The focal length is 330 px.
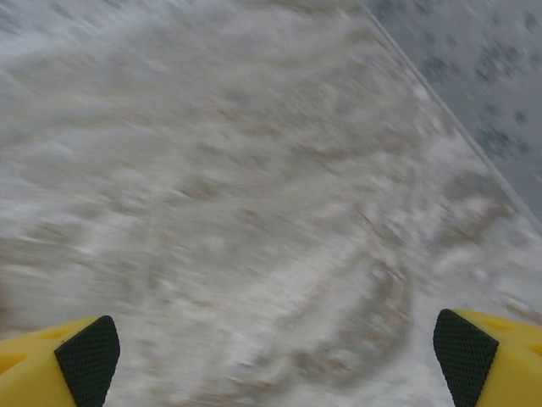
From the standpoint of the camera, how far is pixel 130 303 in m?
0.259

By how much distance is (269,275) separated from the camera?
27.1cm

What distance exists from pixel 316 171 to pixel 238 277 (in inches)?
4.78

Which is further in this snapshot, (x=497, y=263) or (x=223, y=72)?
(x=223, y=72)

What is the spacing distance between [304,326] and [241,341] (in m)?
0.049

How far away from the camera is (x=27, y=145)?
0.311 meters

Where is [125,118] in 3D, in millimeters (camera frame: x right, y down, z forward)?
(-146, -86, 329)

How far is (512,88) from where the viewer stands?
1.035ft

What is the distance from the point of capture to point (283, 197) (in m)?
0.300

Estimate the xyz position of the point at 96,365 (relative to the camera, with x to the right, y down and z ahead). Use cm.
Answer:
(-4.5, 4.2, 8.4)

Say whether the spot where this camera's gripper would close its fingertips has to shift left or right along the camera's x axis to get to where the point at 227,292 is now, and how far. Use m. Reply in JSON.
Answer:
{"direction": "left", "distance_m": 0.037}

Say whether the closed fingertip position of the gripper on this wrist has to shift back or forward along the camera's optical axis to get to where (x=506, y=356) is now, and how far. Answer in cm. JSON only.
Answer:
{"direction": "back", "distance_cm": 2.7}

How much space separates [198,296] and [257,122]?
0.576 ft

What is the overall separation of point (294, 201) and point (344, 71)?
170 mm

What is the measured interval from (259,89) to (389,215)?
18.6 centimetres

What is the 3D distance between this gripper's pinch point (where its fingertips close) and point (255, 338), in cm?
17.2

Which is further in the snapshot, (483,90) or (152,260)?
(483,90)

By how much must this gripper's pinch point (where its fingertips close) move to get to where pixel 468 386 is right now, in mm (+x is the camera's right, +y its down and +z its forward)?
(47, 9, -14)

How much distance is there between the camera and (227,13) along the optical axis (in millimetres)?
396

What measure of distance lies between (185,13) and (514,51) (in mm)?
350

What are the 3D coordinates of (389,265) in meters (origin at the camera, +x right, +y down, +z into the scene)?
(0.099, 0.052, 0.278)

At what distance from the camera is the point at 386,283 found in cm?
27.2

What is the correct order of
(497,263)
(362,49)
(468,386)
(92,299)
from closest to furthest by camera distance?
(468,386) → (92,299) → (497,263) → (362,49)

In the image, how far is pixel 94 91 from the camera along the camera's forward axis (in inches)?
13.44

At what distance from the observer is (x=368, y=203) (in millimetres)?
301

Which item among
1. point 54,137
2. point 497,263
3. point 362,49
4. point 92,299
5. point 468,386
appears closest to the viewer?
point 468,386

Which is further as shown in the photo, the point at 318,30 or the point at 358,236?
the point at 318,30
